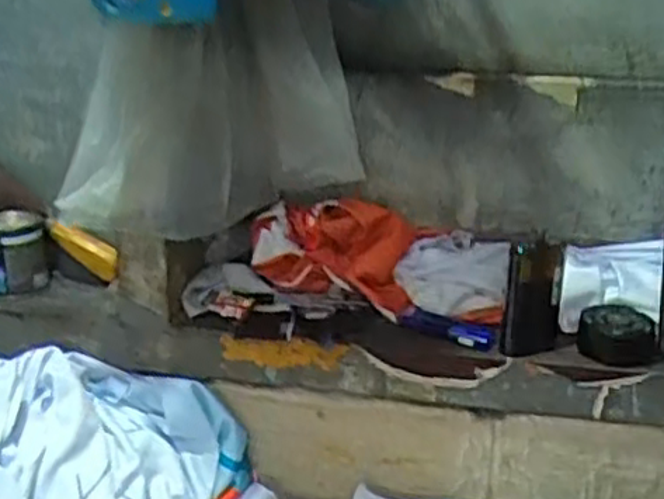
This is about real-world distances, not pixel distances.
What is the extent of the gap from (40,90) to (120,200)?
0.17 metres

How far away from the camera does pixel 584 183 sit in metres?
0.67

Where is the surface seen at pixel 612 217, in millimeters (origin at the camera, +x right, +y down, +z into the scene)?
(231, -27, 687)

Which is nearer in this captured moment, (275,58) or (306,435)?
(275,58)

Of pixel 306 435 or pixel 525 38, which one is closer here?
pixel 525 38

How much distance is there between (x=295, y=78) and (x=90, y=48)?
0.17 meters

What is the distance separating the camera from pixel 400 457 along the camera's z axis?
2.302 feet

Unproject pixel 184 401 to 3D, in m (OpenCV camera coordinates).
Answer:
(-0.119, 0.123, 0.682)

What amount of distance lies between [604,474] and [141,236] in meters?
0.41

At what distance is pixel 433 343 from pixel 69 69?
14.39 inches

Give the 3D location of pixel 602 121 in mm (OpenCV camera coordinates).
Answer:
(209, -99, 644)

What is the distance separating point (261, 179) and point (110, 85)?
0.533 feet

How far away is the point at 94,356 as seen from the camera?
701 mm

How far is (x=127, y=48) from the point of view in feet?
1.84

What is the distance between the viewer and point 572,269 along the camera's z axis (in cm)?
68.4

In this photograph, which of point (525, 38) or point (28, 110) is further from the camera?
point (28, 110)

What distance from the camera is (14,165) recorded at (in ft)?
2.40

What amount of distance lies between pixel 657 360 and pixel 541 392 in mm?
90

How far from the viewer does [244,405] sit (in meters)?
0.70

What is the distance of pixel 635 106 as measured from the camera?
64.5 centimetres

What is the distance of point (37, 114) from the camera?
0.70 m
